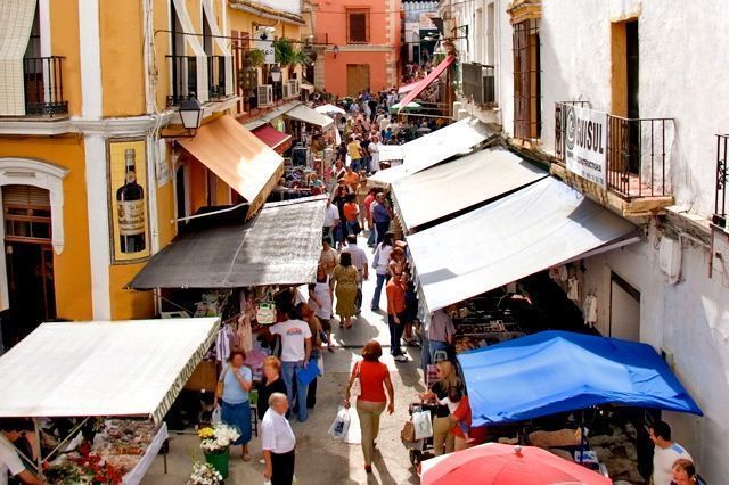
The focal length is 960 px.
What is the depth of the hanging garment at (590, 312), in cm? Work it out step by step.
Edges: (590, 294), (590, 326)
Actual span ≈ 37.9 cm
Span in pixels = 326 - 294 = 32 px
Depth = focal length · actual span / span in pixels = 960 · 37.9 / 32 = 1137.0 cm
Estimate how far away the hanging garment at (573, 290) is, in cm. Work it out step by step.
Edges: (573, 276), (573, 301)
Actual span ≈ 31.6 cm
Span in pixels = 301 - 276 = 25 px
Depth = focal length · actual span / span in pixels = 960 · 31.6 / 25 = 1213.4 cm
